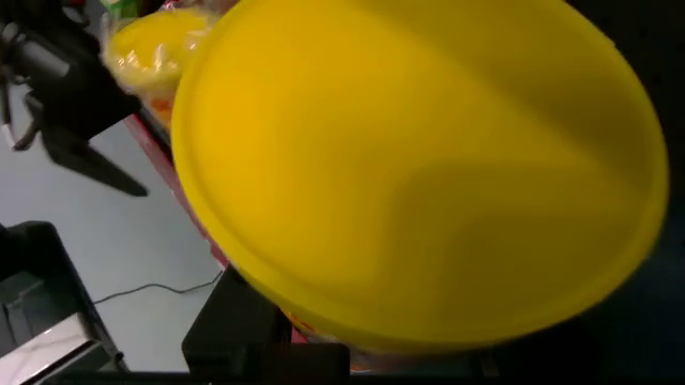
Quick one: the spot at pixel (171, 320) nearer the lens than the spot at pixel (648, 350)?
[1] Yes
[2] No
2
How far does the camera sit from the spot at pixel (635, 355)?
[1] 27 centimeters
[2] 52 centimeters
1
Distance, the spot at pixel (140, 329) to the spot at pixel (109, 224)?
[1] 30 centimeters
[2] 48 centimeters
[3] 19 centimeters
2
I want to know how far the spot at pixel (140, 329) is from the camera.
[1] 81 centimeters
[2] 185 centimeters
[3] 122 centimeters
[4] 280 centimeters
3
